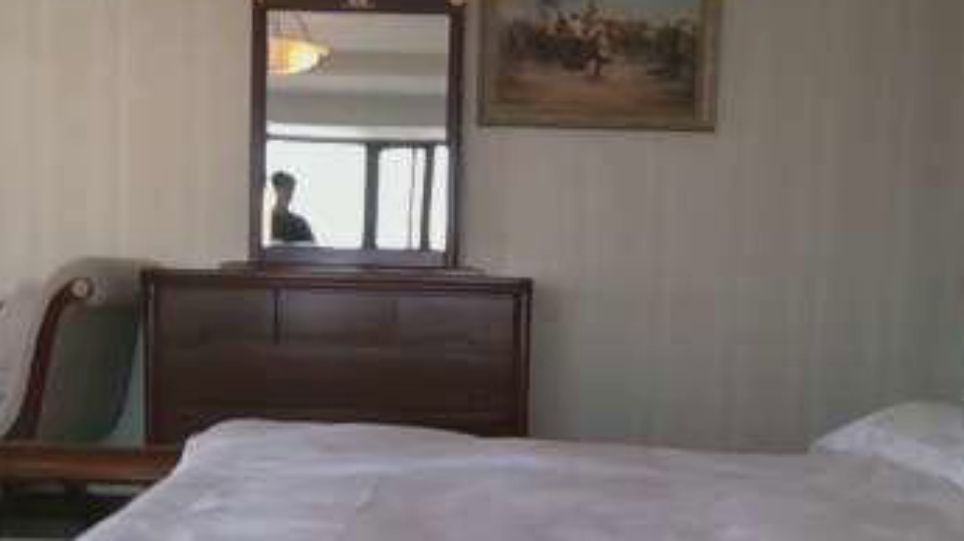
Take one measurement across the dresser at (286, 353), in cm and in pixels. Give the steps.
Real span ≈ 111.4 cm
Edge pixels: (147, 357), (528, 347)
Span in the image = √((528 − 147)² + (357 − 347)²) = 381 px
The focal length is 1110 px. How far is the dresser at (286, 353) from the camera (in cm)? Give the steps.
Distance from the camera = focal length × real span ÷ span in the image = 1110 × 111.4 ÷ 381 = 324.6 cm
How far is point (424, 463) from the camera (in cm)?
148.4
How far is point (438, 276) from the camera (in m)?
3.215
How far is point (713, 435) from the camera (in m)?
3.749
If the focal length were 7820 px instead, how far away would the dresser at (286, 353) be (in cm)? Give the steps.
Distance from the camera = focal length × real span ÷ span in the image = 7820 × 111.4 ÷ 381 = 2286.5 cm
